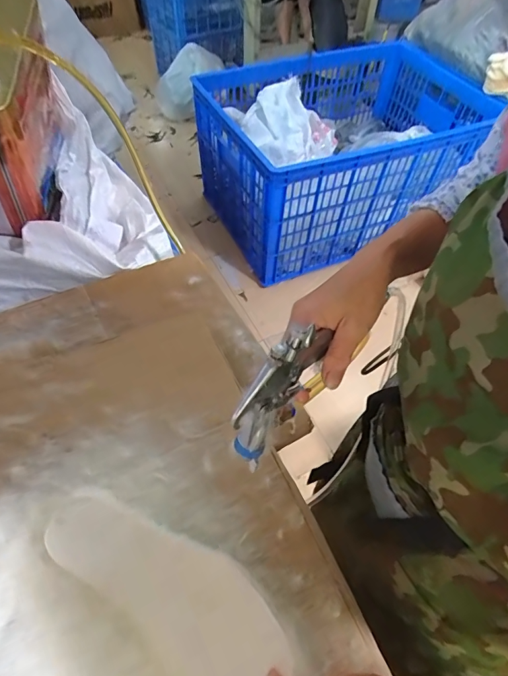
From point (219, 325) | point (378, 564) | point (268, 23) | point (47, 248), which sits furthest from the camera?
point (268, 23)

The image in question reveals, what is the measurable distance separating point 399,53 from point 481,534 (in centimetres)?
215.1

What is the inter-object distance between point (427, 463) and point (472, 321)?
118 mm

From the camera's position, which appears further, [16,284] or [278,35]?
[278,35]

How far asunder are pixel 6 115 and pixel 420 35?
1.833 meters

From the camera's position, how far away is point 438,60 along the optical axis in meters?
1.623

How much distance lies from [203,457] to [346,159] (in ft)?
3.831

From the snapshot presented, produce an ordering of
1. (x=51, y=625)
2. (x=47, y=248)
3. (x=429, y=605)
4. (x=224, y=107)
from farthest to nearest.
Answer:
(x=224, y=107) > (x=47, y=248) > (x=429, y=605) > (x=51, y=625)

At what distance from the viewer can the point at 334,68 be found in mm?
1760

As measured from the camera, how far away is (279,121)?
4.874 feet

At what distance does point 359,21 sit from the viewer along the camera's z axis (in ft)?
7.519

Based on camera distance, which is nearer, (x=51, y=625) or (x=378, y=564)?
(x=51, y=625)

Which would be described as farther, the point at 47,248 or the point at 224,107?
the point at 224,107

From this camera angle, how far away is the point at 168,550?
38.5 centimetres

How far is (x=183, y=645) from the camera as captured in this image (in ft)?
1.127

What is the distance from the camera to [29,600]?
0.355m

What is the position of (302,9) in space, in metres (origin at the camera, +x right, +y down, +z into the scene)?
(0.261, -1.757, 2.201)

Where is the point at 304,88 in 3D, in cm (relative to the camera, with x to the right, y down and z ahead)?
(21.3, -104.8, 171.8)

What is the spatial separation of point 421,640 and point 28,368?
0.562m

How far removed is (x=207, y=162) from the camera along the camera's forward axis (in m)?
1.735

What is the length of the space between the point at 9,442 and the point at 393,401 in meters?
0.423

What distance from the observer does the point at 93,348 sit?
20.88 inches

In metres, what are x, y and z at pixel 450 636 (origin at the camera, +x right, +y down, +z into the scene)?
(0.196, 0.298, 0.391)
